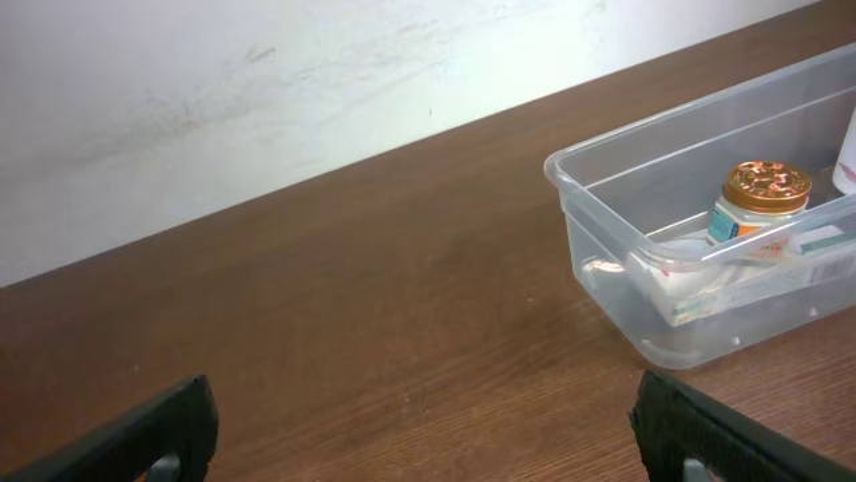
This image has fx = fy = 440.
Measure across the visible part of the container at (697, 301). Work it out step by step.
Real span: about 15.9 cm
Edges: (694, 102), (778, 332)
Span in the image = sqrt((778 - 694)^2 + (332 - 102)^2) = 245 px
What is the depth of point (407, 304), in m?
0.36
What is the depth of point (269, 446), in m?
0.28
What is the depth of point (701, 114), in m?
0.30
